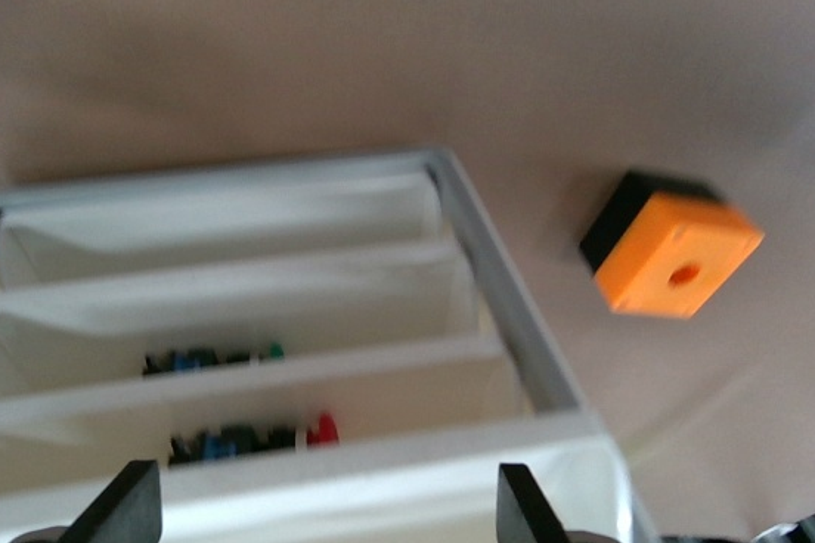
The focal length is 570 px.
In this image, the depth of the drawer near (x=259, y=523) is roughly 197 mm.
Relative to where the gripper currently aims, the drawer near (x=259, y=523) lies 26 mm to the left and 25 mm down.
